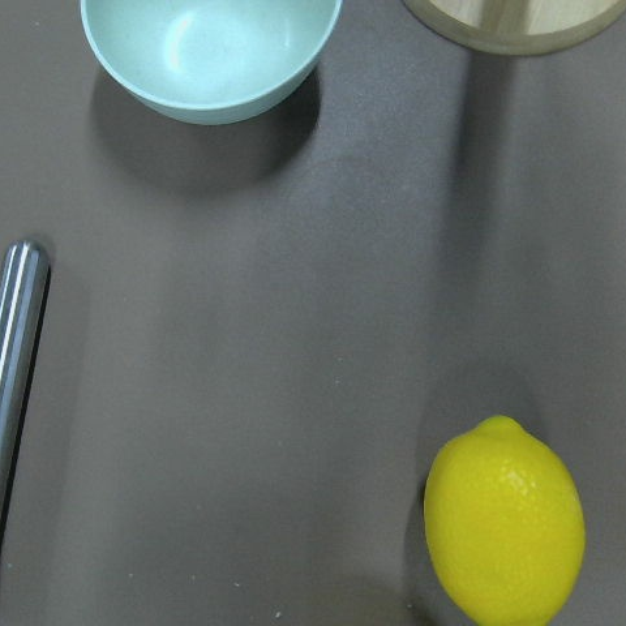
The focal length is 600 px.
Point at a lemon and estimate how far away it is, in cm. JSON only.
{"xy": [505, 524], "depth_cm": 24.1}
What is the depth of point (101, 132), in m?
0.359
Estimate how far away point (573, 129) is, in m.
0.329
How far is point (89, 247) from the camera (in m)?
0.346
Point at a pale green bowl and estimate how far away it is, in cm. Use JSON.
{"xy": [206, 61], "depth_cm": 35.5}
